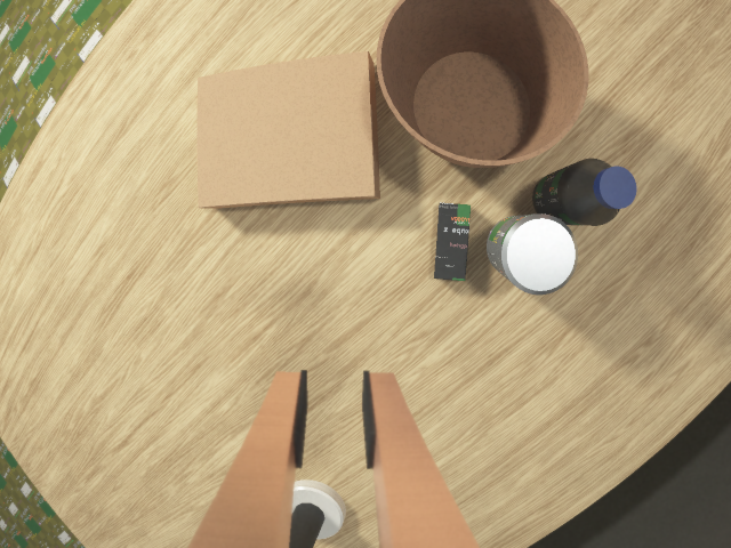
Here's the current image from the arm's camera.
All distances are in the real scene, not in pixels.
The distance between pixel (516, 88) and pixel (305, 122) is 23 cm.
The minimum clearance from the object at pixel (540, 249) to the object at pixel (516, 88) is 4 cm.
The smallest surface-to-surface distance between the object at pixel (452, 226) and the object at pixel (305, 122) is 6 cm.
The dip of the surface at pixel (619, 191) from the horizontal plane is 0°.
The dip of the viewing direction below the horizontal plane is 78°.
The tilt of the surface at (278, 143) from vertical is 90°.
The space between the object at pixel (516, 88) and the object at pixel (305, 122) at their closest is 3 cm.
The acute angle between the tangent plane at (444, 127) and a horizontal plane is 0°.
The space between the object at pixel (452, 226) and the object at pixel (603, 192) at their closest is 7 cm.
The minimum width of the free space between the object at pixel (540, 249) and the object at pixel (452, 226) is 2 cm.
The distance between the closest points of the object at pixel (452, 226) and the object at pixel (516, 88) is 4 cm.
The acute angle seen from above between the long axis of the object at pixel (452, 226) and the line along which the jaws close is 88°.
